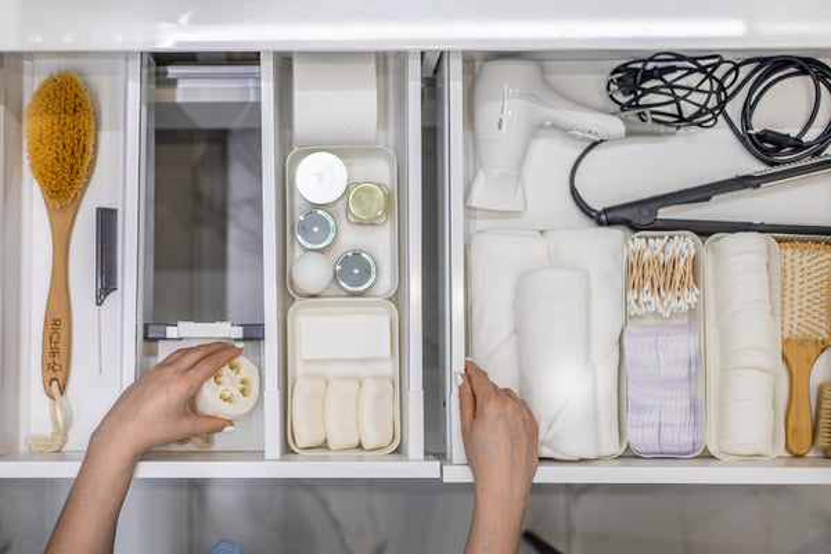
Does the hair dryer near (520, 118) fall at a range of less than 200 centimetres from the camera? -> Yes
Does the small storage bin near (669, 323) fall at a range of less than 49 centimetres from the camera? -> No
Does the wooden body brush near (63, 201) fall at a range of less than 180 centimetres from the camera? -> Yes
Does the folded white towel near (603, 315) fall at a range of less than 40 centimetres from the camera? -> No
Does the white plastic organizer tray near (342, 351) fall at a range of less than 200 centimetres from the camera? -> Yes
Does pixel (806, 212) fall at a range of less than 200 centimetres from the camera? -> Yes
